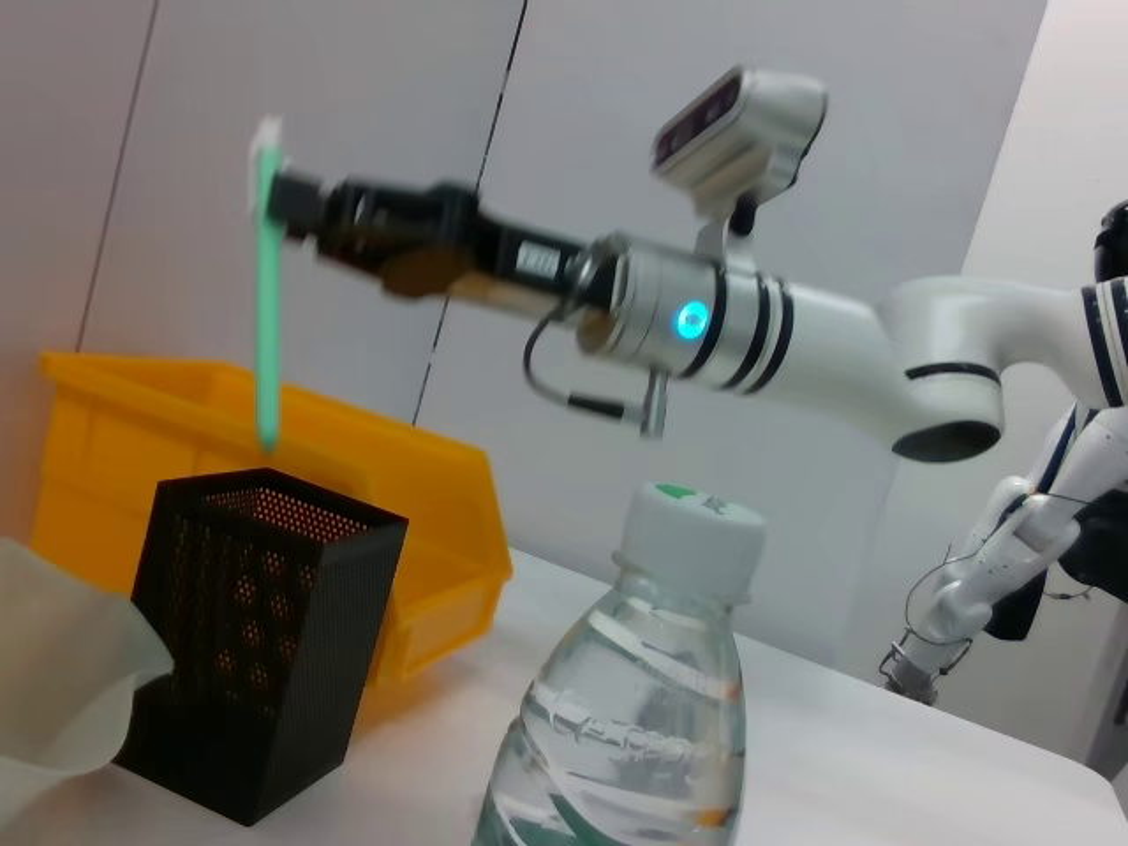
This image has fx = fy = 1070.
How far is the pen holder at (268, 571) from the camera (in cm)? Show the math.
Actual span ~ 13.4 cm
Opposite edges: (204, 804), (290, 477)
Apparent span = sqrt((290 - 204)**2 + (804 - 477)**2) = 338 px
Depth = focal length * actual span / apparent span = 1070 * 13.4 / 338 = 42.4 cm
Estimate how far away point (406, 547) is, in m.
0.606
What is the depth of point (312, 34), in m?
0.659
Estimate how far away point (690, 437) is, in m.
0.873
